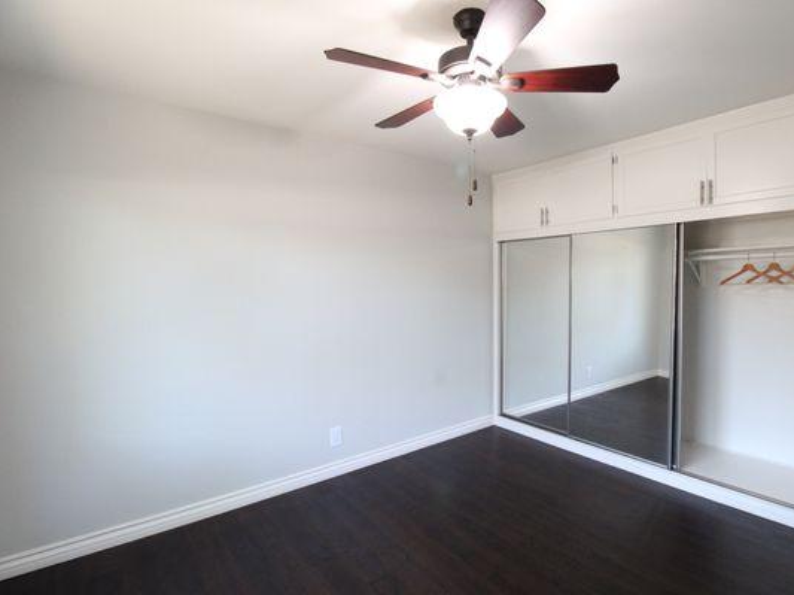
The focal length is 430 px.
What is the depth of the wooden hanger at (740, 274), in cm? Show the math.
Endpoints: (720, 285), (752, 257)
True size ~ 29.9 cm
Size in the image = sqrt((752 - 720)**2 + (285 - 257)**2) = 43 px
Depth = focal length * true size / size in the image = 430 * 29.9 / 43 = 299.0 cm
